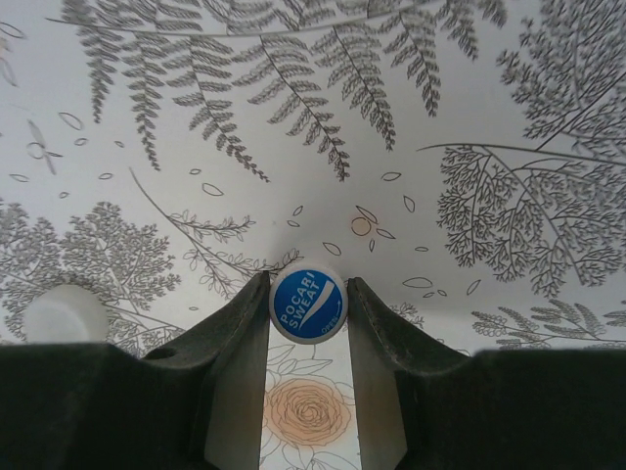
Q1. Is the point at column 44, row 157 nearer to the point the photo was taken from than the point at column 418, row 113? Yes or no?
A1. no

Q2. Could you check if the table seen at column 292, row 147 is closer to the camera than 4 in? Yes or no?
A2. no

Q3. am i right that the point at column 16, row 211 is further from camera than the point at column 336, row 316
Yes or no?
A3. yes

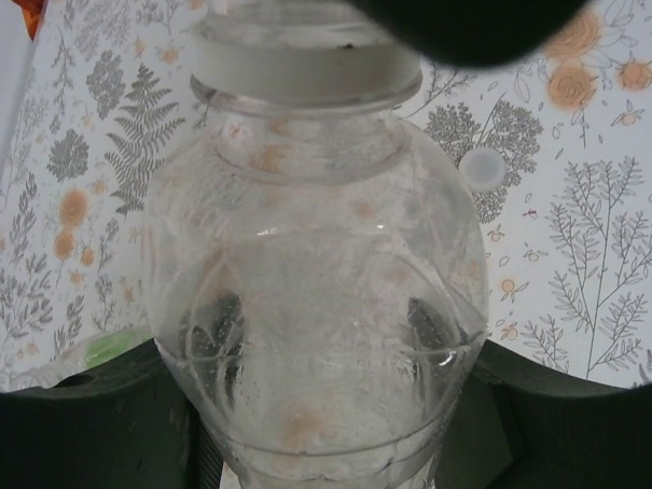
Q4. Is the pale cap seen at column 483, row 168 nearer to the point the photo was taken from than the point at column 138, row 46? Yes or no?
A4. yes

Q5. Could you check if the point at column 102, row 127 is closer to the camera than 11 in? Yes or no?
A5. no

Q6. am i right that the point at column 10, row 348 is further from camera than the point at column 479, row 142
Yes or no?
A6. yes

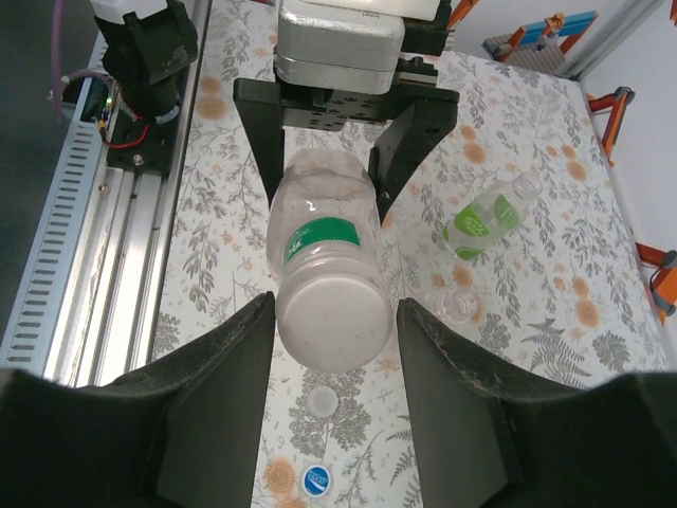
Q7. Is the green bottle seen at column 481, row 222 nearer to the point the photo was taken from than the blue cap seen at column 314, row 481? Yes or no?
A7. no

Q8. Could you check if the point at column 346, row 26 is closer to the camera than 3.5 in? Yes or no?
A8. no

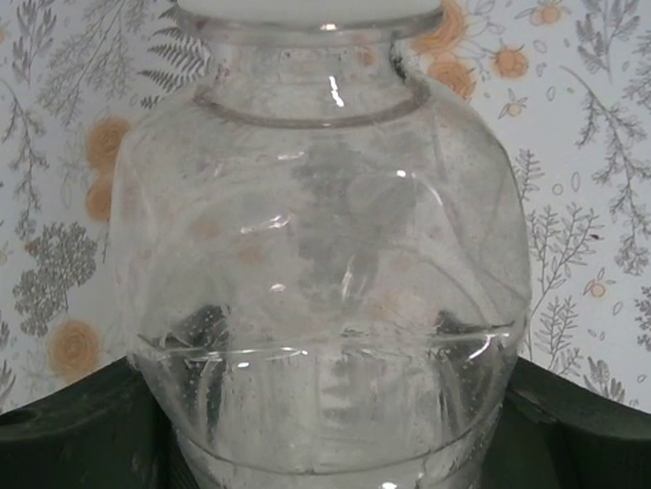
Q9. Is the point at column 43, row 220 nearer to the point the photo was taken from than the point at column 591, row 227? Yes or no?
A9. no

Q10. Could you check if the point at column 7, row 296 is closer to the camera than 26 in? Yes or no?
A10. yes

